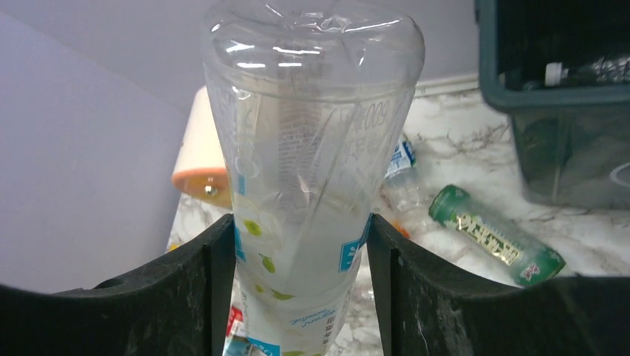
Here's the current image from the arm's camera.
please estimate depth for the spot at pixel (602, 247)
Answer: 16.4 inches.
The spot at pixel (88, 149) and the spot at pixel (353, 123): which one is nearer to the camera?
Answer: The spot at pixel (353, 123).
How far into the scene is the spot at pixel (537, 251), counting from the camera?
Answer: 15.8 inches.
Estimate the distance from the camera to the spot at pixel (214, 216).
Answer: 31.6 inches.
